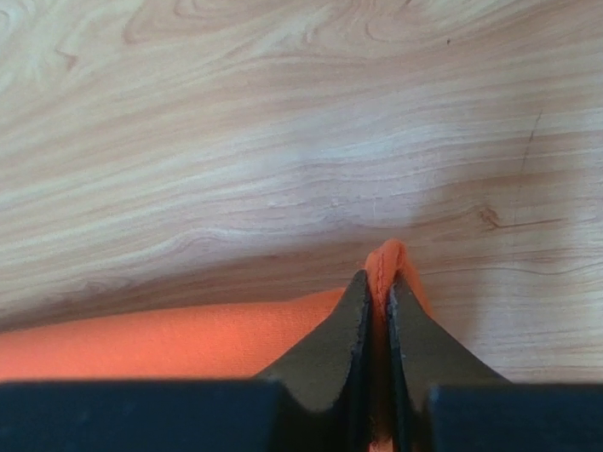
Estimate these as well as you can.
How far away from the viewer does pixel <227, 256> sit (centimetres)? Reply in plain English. It's roughly 21.8 cm from the lens.
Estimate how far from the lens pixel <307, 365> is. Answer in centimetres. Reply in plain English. Roughly 8.6 cm from the viewpoint.
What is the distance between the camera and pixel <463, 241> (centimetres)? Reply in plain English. Close to 17.4 cm.
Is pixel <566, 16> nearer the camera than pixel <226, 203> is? Yes.
